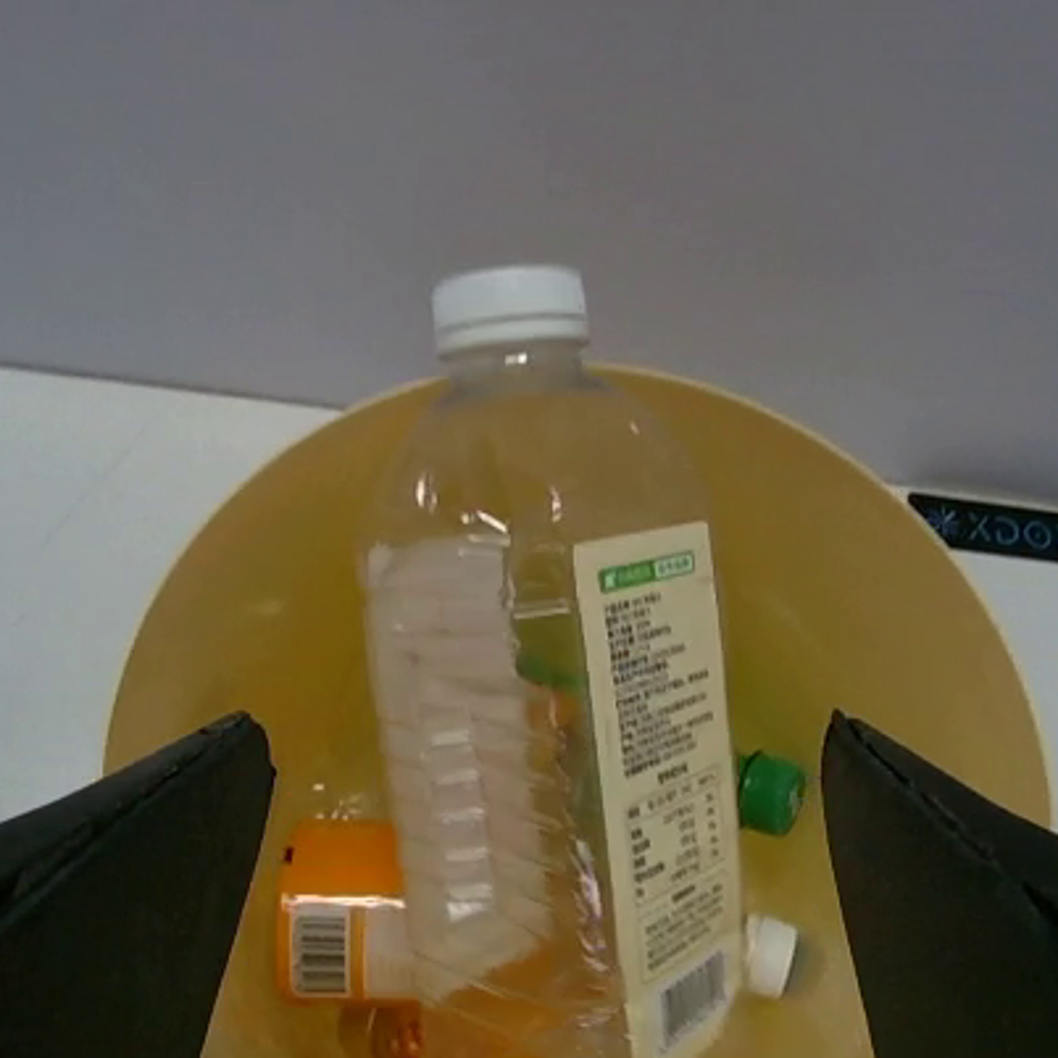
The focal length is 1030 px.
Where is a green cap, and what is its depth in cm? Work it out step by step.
Pixel: (772, 788)
Endpoints: (772, 754), (772, 835)
Span in the image = 835 - 754 = 81 px
Actual span ≈ 3.2 cm
Depth = focal length × actual span / span in the image = 1030 × 3.2 / 81 = 40.7 cm
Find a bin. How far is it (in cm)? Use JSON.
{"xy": [932, 661], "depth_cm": 29.9}
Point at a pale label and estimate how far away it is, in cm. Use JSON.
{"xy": [496, 661], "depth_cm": 26.3}
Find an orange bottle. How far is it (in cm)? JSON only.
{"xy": [338, 938], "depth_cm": 30.9}
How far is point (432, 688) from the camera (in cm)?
26.6
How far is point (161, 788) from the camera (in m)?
0.113
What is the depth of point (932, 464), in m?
0.565
